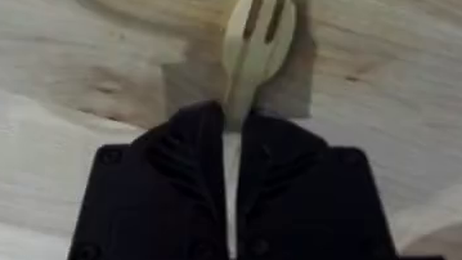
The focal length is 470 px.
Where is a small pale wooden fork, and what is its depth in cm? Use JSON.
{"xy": [264, 16], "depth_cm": 17.4}
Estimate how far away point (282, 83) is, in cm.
19.9
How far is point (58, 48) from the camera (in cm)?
19.3
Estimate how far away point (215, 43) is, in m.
0.189
